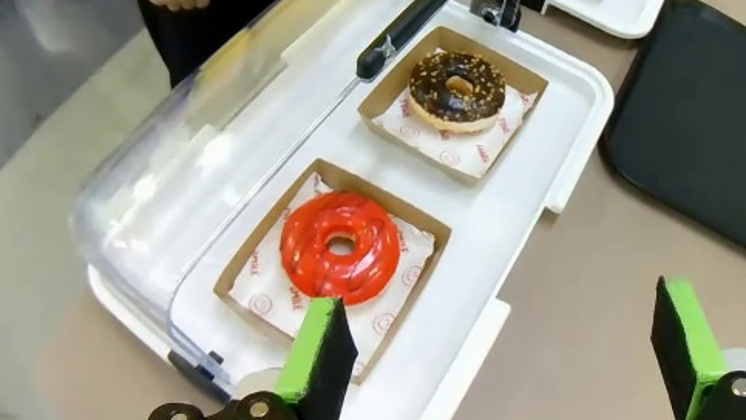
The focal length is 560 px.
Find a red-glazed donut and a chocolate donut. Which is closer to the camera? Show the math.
Red-glazed donut: at (354, 278), depth ~ 39.1 cm
Chocolate donut: at (456, 90), depth ~ 52.6 cm
Compare the depths: 39.1 < 52.6
Closer: red-glazed donut
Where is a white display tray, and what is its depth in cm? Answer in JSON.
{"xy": [399, 411], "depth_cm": 36.8}
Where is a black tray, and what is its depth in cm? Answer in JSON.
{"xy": [714, 132], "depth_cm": 58.6}
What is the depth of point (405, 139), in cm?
51.0
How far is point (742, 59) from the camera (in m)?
0.672
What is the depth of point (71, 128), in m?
1.522
